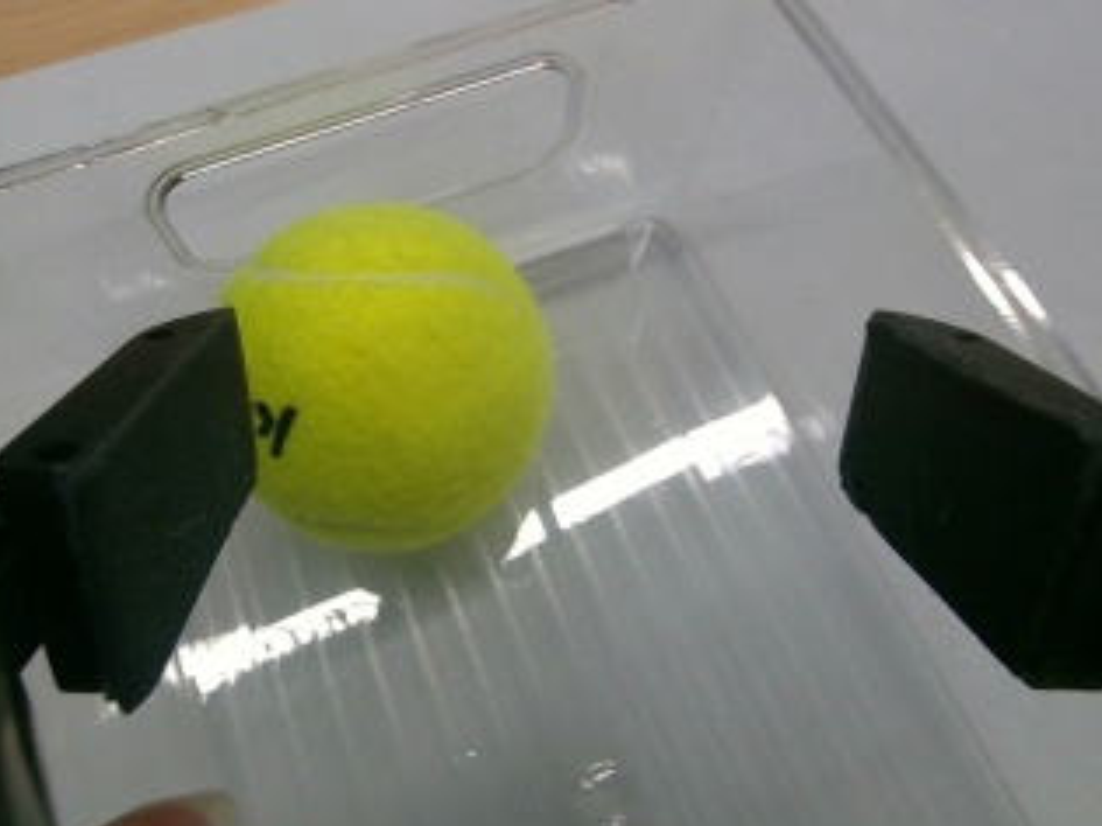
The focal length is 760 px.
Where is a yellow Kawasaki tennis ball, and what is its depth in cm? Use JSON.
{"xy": [390, 316], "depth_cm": 12.1}
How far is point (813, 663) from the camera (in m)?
0.165
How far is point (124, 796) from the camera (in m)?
0.153
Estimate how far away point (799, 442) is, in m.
0.184
